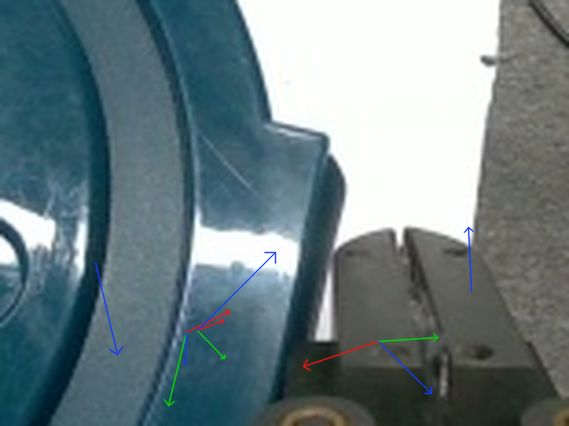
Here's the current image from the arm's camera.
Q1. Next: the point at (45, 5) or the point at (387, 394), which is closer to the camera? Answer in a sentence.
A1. Of the point at (45, 5) and the point at (387, 394), the camera is closer to the point at (387, 394).

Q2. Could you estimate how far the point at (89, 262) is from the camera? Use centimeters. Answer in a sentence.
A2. The distance between the lens and the point at (89, 262) is 9.5 cm.

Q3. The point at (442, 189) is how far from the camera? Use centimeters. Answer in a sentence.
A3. The point at (442, 189) has a depth from the camera of 17.2 cm.

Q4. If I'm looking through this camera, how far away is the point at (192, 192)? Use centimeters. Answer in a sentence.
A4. The distance from the camera to the point at (192, 192) is 9.8 cm.

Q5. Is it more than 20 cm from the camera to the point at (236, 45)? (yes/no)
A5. No

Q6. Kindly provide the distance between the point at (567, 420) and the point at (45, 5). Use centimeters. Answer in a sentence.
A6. The point at (567, 420) and the point at (45, 5) are 8.5 cm apart.

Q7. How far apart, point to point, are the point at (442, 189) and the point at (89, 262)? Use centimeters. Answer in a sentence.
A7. The straight-line distance between the point at (442, 189) and the point at (89, 262) is 9.6 cm.

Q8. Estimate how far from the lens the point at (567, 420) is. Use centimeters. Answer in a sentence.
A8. The range from the camera to the point at (567, 420) is 7.0 cm.

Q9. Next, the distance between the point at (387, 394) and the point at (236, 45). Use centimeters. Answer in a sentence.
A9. The vector from the point at (387, 394) to the point at (236, 45) has a length of 5.3 cm.

